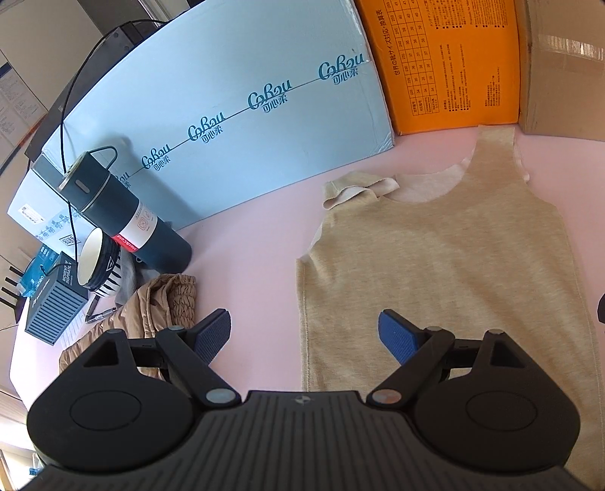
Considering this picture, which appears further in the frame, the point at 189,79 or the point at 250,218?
the point at 250,218

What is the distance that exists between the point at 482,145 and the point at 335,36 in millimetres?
238

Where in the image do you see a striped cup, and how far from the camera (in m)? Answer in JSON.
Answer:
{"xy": [100, 264], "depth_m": 0.392}

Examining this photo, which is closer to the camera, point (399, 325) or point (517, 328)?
point (399, 325)

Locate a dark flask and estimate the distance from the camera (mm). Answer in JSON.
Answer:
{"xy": [124, 215], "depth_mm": 312}

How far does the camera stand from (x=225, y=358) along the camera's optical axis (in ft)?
0.97

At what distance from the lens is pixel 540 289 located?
7.68 inches

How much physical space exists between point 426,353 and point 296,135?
318mm

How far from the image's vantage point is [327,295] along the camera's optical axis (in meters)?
0.29

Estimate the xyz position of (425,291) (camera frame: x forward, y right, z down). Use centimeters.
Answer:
(25.1, 11.6, 4.2)

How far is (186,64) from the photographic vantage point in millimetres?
245

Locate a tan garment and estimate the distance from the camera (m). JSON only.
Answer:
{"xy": [151, 306], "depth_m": 0.316}

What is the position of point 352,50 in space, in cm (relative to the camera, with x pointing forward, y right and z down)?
(25.2, 5.4, -21.4)

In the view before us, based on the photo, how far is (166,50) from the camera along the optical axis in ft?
0.74

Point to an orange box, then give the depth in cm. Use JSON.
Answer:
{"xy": [446, 64], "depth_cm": 27.2}

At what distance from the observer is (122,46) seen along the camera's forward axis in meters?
0.24

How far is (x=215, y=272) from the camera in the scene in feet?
1.23

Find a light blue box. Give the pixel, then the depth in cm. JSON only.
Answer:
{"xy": [234, 125], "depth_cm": 31.8}

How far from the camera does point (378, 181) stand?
1.037 ft

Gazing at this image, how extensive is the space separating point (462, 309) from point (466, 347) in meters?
0.16

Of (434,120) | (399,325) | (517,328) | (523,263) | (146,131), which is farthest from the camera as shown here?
(434,120)

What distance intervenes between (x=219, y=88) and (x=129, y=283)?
13.51 inches
